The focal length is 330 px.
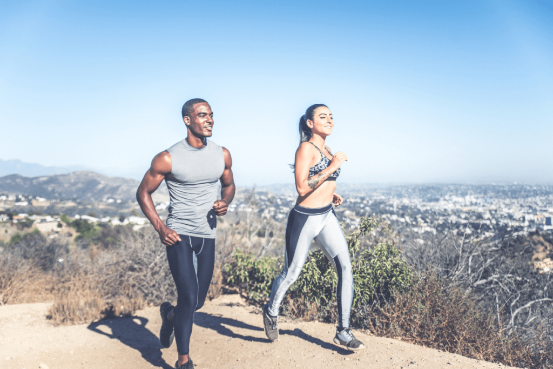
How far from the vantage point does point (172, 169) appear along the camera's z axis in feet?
9.14

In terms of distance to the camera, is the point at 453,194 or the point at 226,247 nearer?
the point at 226,247

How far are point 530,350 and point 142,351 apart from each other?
12.9ft

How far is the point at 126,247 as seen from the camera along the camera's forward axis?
267 inches

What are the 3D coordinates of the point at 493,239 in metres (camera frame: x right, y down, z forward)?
(5.92, 1.49, 8.99)

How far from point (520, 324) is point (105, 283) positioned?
278 inches

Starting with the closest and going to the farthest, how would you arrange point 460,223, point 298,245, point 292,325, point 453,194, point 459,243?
point 298,245
point 292,325
point 459,243
point 460,223
point 453,194

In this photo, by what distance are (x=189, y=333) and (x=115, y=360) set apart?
1.28m

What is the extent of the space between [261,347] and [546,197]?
3232 centimetres

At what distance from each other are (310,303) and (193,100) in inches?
116

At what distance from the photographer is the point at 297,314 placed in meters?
4.32

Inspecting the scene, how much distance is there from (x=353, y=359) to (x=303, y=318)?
1.40 metres

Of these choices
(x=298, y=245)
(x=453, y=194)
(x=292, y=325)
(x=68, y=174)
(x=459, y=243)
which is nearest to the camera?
(x=298, y=245)

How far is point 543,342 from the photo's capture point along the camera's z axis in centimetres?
327

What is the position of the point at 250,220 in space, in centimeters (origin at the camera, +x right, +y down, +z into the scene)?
(-72, 99, 907)

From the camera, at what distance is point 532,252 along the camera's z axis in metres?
7.14

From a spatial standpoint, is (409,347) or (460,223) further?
(460,223)

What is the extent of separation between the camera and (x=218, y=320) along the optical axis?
15.3ft

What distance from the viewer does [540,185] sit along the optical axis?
124 ft

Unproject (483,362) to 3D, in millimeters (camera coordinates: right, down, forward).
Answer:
(1762, 1516, 2809)

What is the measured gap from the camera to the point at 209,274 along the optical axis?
9.93 ft

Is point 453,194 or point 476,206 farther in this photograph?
point 453,194

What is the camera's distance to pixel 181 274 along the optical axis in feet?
9.03
